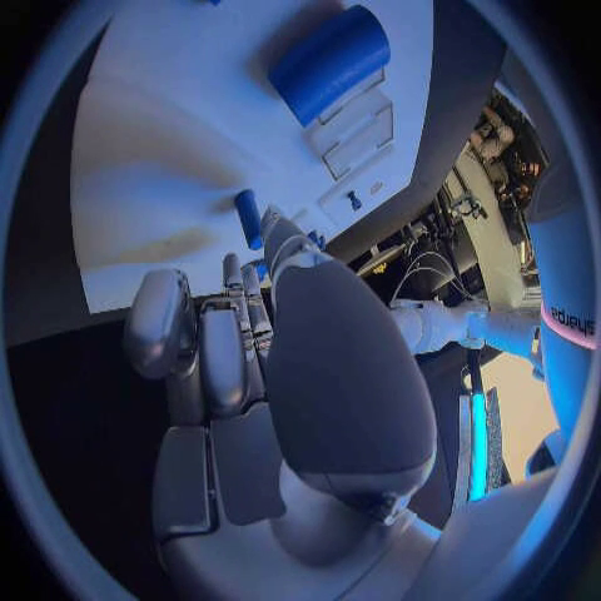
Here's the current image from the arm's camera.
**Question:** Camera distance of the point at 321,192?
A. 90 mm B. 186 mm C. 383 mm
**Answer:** B

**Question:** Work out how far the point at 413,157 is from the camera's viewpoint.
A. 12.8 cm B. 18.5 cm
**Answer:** B

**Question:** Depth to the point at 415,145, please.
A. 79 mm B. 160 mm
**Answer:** B

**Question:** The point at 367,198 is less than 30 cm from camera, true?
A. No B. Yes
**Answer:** B

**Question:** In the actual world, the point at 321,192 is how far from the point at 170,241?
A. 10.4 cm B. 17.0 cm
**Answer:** B

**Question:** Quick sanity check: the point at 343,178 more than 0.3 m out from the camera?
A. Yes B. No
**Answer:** B

